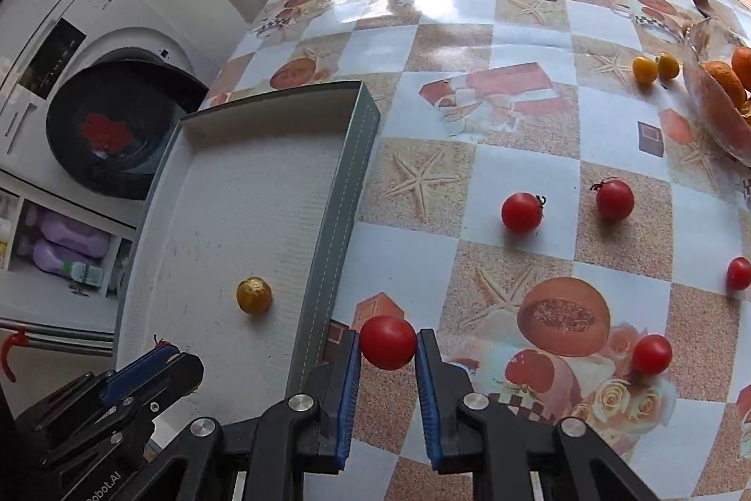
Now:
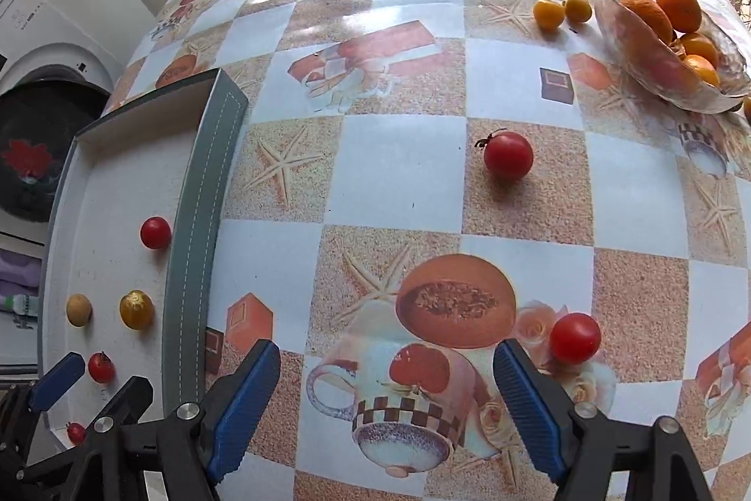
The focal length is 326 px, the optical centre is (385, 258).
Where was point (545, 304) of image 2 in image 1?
[631, 326]
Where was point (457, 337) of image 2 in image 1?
[563, 346]
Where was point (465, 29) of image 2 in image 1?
[576, 77]
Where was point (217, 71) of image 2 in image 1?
[358, 84]
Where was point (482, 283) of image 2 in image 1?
[587, 303]
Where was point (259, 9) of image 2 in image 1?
[378, 26]
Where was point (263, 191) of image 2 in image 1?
[400, 202]
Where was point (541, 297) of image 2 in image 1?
[629, 320]
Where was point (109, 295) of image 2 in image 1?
[214, 278]
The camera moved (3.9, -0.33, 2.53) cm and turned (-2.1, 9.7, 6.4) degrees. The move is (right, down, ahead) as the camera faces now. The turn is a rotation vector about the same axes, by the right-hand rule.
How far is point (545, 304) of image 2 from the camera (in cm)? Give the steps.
Same point in image 1: (631, 326)
Lens distortion: too large to triangulate
Depth ≈ 13.2 cm
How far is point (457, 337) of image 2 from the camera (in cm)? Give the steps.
Same point in image 1: (563, 346)
Lens distortion: too large to triangulate
Depth ≈ 13.7 cm
